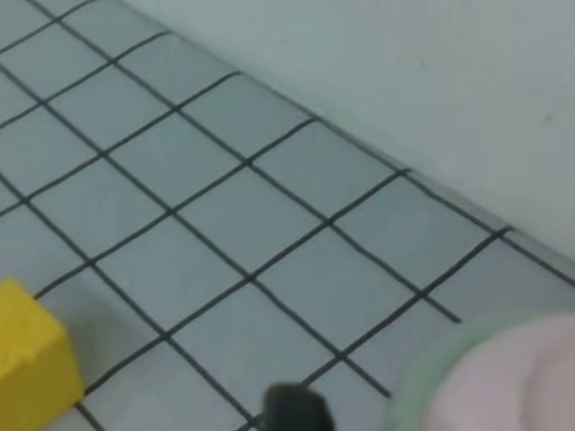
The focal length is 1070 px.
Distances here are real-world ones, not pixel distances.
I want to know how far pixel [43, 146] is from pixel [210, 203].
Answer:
8.7 centimetres
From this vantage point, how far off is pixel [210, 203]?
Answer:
45.4 centimetres
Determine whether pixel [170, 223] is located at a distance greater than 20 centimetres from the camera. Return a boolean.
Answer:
True
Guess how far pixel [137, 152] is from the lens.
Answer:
47.6 centimetres
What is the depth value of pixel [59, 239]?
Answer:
44.2 centimetres
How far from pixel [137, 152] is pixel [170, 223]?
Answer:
4.7 centimetres
